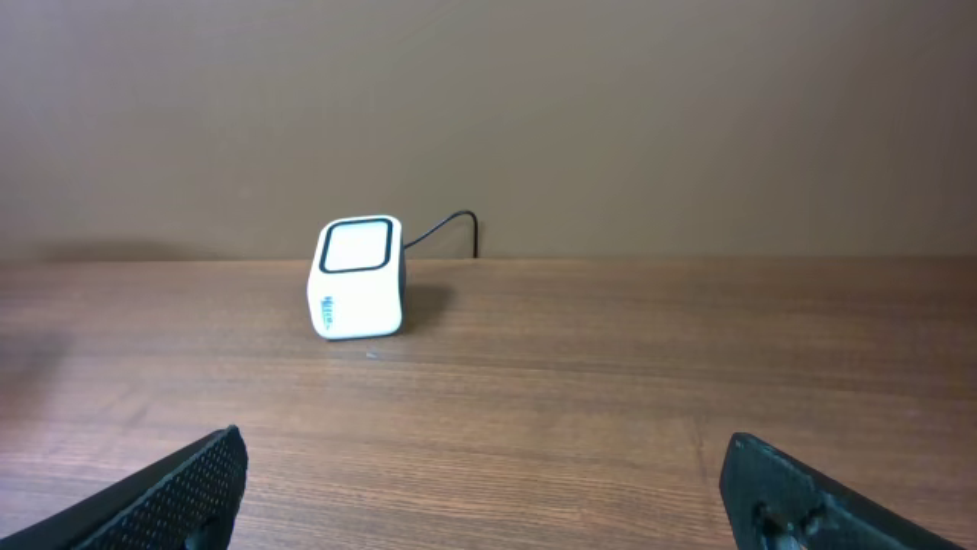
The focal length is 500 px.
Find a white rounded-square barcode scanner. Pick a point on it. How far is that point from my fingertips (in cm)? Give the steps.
Where the fingertips would meet: pixel (482, 455), depth ~ 9.5 cm
White rounded-square barcode scanner: pixel (357, 275), depth ~ 48.3 cm
Forward = object depth - fingertip depth = 48.3 - 9.5 = 38.8 cm
Right of the fingertips ~ -12.2 cm
Down from the fingertips ~ -3.3 cm
Straight-line distance = sqrt(forward**2 + right**2 + down**2) = sqrt(38.8**2 + (-12.2)**2 + (-3.3)**2) = 40.8 cm
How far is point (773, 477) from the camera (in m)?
0.08
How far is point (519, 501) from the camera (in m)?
0.30
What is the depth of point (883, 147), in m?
0.51
